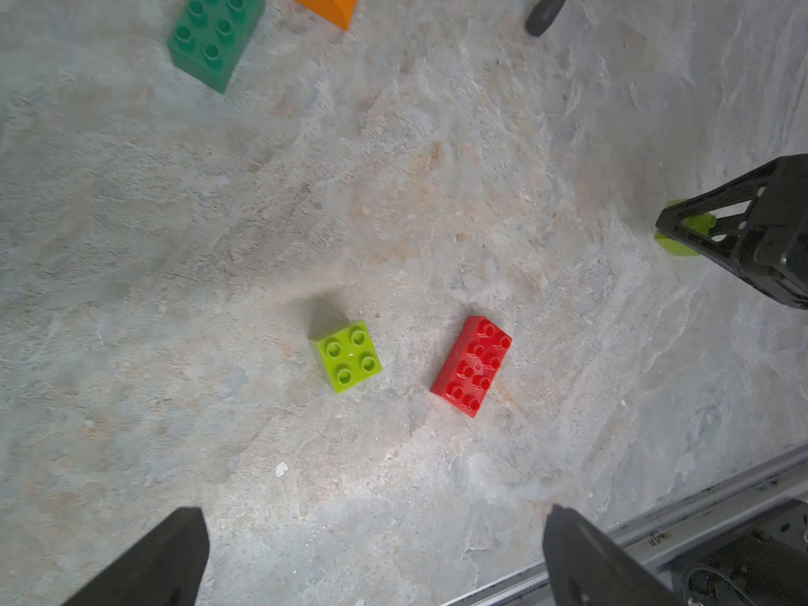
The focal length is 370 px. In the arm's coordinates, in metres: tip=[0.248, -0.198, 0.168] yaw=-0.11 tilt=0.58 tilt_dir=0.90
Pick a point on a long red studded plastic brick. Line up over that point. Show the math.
Long red studded plastic brick: at (470, 368)
Where the gripper would land: (299, 399)
Error right in the picture: about 0.115 m
Error up in the picture: about 0.018 m
Picture right, in the arm's axes = (cos(yaw), sin(yaw)) = (cos(-0.11), sin(-0.11)) = (0.994, -0.110)
Picture up, in the arm's axes = (-sin(yaw), cos(yaw)) = (0.110, 0.994)
Move = error right * picture right + error up * picture up = 0.115 * (0.994, -0.110) + 0.018 * (0.110, 0.994) = (0.116, 0.005) m
New position = tip + move = (0.248, -0.198) + (0.116, 0.005) = (0.364, -0.193) m
Distance to move = sqrt(0.116^2 + 0.005^2) = 0.116 m
Lined up before the move (within 0.02 m)? 0.116 >= 0.02, so no
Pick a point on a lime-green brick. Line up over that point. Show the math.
Lime-green brick: at (345, 354)
Where the gripper would land: (299, 399)
Error right in the picture: about 0.021 m
Error up in the picture: about 0.030 m
Picture right, in the arm's axes = (cos(yaw), sin(yaw)) = (cos(-0.11), sin(-0.11)) = (0.994, -0.110)
Picture up, in the arm's axes = (-sin(yaw), cos(yaw)) = (0.110, 0.994)
Move = error right * picture right + error up * picture up = 0.021 * (0.994, -0.110) + 0.030 * (0.110, 0.994) = (0.024, 0.028) m
New position = tip + move = (0.248, -0.198) + (0.024, 0.028) = (0.272, -0.170) m
Distance to move = sqrt(0.024^2 + 0.028^2) = 0.037 m
Lined up before the move (within 0.02 m)? 0.037 >= 0.02, so no
